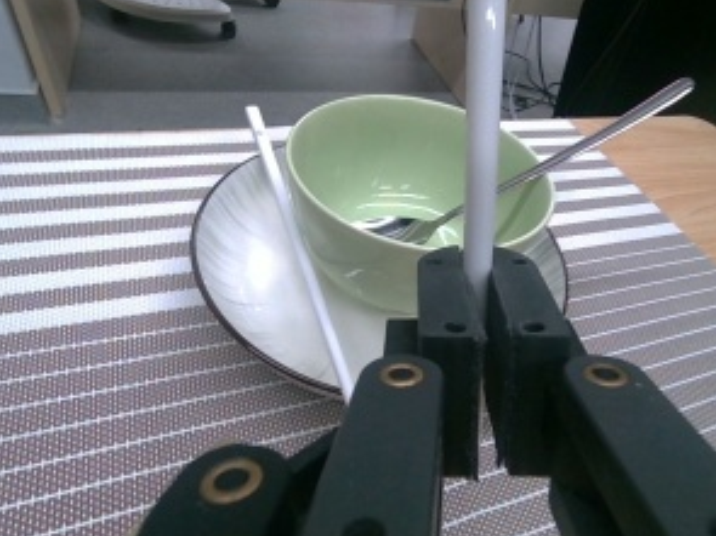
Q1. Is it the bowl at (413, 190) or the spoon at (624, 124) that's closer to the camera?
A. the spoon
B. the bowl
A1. A

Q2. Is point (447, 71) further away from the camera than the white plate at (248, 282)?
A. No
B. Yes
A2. B

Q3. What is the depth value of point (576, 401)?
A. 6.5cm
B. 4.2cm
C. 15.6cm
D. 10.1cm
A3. A

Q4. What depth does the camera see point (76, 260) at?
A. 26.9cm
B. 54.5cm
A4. A

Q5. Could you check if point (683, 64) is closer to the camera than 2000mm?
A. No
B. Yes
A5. B

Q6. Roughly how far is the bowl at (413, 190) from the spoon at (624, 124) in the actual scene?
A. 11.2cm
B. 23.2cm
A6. A

